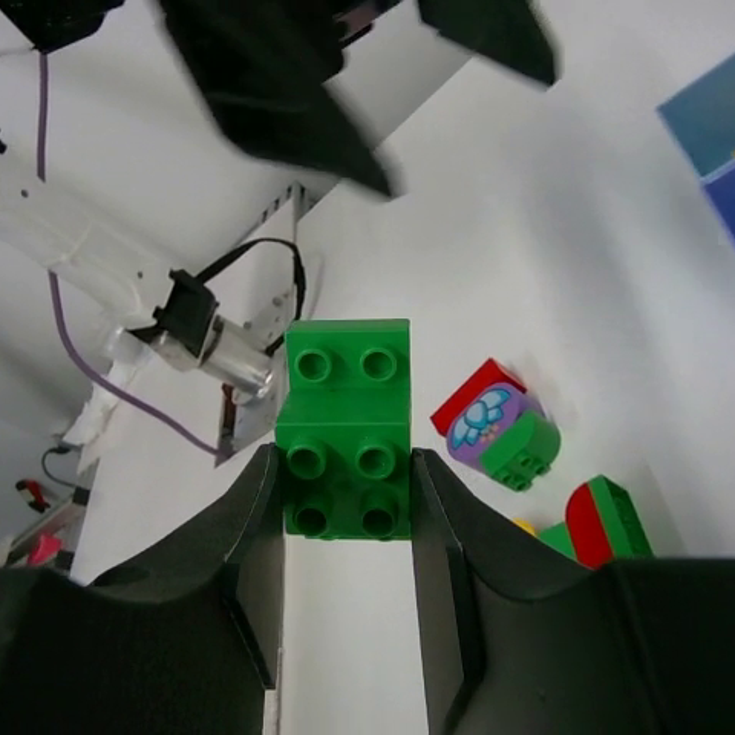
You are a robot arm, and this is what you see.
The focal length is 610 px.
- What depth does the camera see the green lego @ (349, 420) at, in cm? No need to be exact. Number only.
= 14
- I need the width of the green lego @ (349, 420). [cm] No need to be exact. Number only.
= 3
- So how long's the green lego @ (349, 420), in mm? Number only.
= 53
